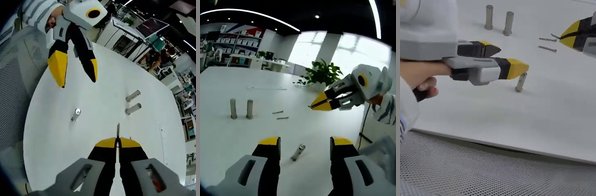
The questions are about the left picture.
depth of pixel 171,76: 2291mm
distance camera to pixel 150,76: 602mm
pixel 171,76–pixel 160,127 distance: 3180mm
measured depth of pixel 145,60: 1885mm
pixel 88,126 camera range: 232mm
